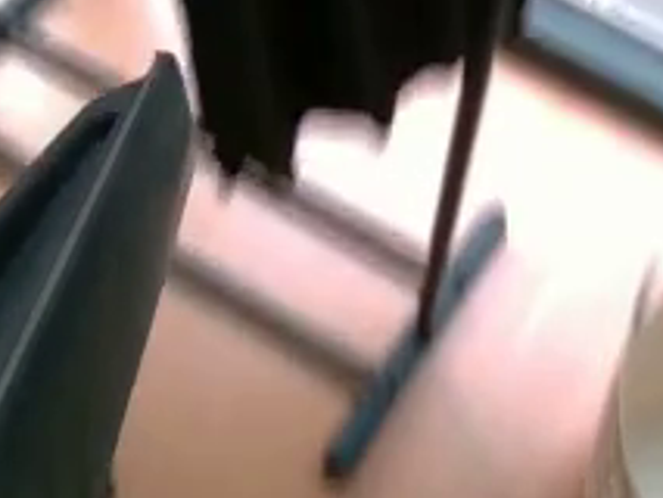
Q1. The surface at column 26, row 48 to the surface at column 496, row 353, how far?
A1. approximately 0.76 m

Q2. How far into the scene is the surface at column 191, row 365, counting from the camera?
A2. approximately 1.25 m

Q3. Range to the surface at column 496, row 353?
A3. approximately 1.27 m

